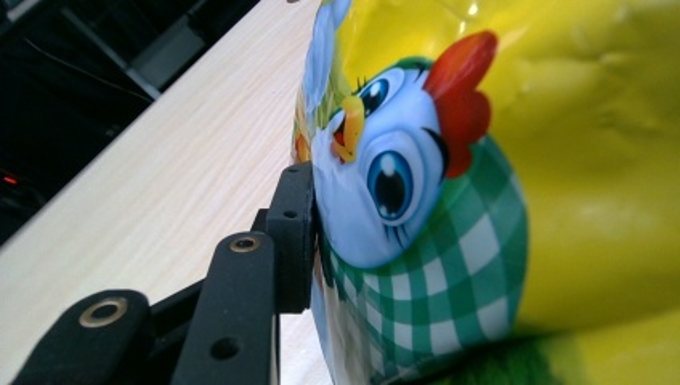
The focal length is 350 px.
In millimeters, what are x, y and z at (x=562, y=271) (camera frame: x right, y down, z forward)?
(28, 10, 44)

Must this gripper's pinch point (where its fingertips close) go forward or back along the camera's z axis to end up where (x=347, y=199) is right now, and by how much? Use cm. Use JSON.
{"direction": "back", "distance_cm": 3.6}

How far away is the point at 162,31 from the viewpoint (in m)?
1.756

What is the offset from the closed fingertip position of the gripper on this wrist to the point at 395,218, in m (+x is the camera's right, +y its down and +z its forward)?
(0.000, 0.003, -0.049)

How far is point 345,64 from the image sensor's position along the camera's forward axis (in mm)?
75

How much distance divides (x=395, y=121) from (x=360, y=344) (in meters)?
0.049

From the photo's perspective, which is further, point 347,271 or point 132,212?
point 132,212

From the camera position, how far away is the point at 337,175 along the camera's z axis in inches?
3.10

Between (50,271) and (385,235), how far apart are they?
1.384 ft

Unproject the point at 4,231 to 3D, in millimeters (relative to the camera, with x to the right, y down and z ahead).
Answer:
(-1243, 145, 1281)

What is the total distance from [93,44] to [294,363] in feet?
5.553

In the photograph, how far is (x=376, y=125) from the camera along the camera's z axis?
0.214 feet

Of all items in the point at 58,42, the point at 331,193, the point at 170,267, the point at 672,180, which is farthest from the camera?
the point at 58,42

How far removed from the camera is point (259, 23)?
0.475m

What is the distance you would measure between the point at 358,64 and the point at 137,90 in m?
1.949

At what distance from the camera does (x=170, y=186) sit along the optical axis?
0.340m

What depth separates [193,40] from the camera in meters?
1.575

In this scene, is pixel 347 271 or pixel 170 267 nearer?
pixel 347 271

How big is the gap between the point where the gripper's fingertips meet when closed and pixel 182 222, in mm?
241

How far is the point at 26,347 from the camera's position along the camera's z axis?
0.299 metres

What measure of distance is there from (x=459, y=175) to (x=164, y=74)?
176.4cm

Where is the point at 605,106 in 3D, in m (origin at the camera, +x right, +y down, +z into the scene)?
(0.031, -0.010, 0.040)

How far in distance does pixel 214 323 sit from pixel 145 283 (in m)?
0.265

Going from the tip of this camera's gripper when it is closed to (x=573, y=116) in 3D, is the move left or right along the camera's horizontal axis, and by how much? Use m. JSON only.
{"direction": "right", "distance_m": 0.018}

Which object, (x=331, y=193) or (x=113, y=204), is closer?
(x=331, y=193)

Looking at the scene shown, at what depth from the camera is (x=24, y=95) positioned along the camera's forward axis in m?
1.466

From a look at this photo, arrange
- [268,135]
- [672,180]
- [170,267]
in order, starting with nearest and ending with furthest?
[672,180] → [170,267] → [268,135]
